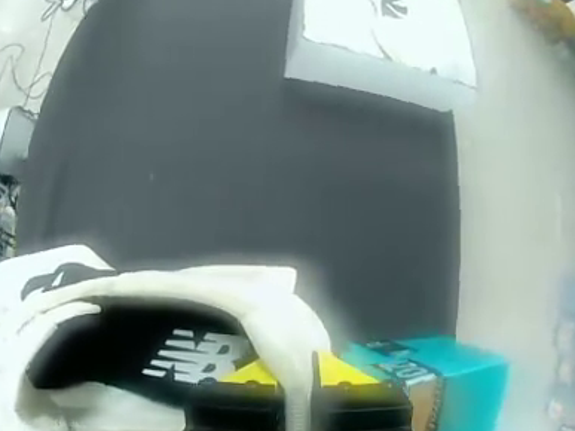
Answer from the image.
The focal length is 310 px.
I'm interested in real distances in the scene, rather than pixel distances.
Between point 106,57 and point 219,153, the distance is 27.1 cm.
The distance from point 388,43 to point 494,204 is 28.1 cm.
The scene depth at point 284,247 is 41.3 cm.
Looking through the camera, point 226,204 is about 40.7 cm away.
The scene depth at point 106,57 is 40.3 cm.
Measured from the camera, point 363,207 is 43.9 cm away.
The direct distance between point 363,207 and point 284,247 works out to 12.7 cm.
The distance from the camera to point 388,43 is 37.3 cm.
